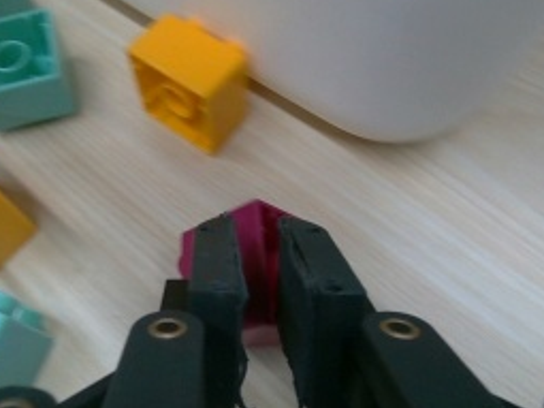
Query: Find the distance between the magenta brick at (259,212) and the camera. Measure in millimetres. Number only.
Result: 113
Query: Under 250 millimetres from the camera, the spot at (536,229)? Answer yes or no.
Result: yes
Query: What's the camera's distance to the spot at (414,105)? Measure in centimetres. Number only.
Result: 13.1
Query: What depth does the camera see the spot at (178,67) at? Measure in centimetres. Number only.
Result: 13.4
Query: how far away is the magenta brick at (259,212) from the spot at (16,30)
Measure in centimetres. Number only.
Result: 11.3
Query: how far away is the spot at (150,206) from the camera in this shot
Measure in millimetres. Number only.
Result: 148
